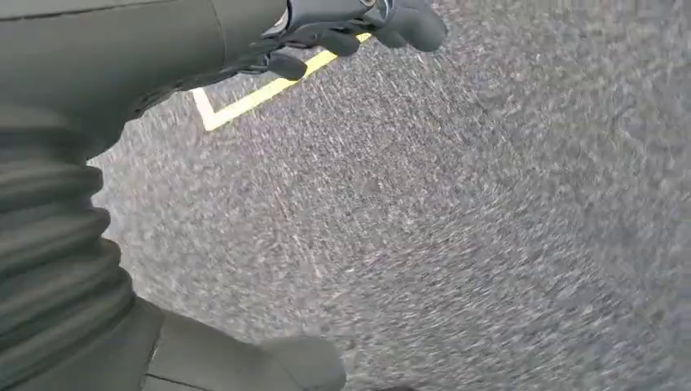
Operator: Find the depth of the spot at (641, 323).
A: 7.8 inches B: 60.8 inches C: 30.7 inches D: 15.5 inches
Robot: D
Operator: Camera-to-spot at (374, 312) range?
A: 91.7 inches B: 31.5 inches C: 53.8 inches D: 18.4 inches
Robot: D
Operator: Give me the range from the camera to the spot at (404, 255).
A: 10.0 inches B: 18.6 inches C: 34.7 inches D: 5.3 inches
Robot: B
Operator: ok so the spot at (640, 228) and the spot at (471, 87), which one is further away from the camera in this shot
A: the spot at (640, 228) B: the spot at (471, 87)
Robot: B
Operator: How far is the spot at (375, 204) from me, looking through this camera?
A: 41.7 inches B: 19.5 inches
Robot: B
